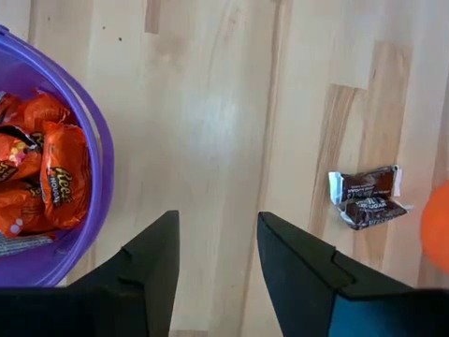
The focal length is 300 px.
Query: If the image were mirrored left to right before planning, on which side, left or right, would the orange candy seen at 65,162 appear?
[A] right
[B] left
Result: A
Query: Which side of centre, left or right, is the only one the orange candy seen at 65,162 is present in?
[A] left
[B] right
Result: A
